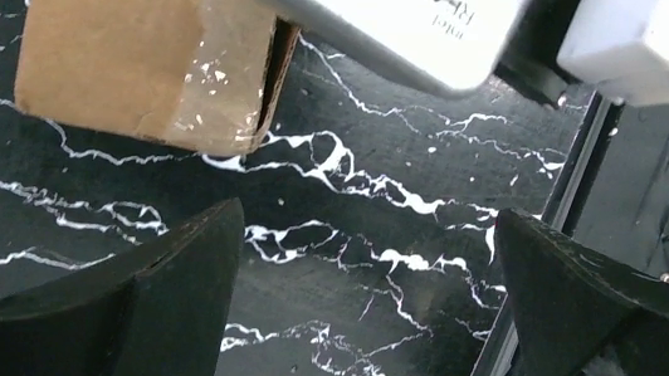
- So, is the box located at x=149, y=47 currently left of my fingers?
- Yes.
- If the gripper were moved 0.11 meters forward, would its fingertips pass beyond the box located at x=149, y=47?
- Yes.
